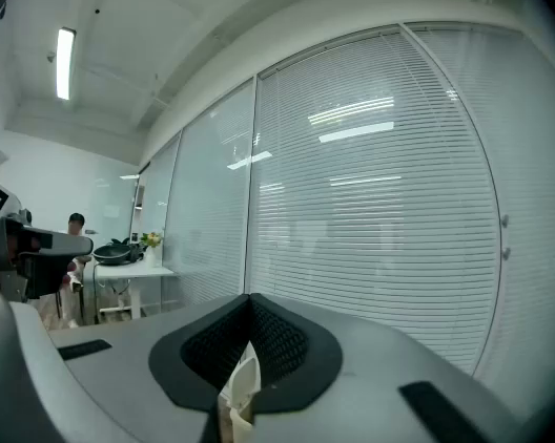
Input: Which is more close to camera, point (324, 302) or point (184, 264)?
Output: point (324, 302)
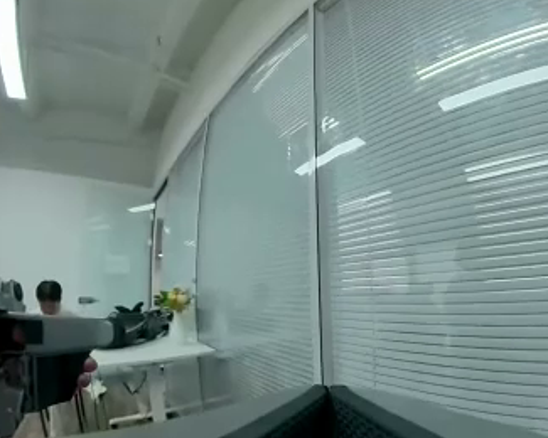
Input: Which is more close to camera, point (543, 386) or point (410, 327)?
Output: point (543, 386)
